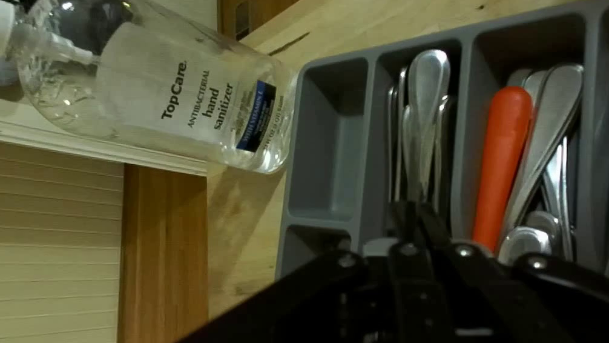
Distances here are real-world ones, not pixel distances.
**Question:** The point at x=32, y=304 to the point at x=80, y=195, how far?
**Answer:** 0.58 m

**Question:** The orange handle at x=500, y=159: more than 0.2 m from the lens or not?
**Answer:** yes

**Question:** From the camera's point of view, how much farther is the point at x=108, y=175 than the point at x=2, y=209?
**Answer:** 0.42 m

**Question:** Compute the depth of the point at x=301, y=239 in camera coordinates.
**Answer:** 0.33 m

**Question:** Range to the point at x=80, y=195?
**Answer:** 2.43 m

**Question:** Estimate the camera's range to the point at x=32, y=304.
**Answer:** 2.14 m

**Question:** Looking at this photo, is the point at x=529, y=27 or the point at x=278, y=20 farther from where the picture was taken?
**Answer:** the point at x=278, y=20

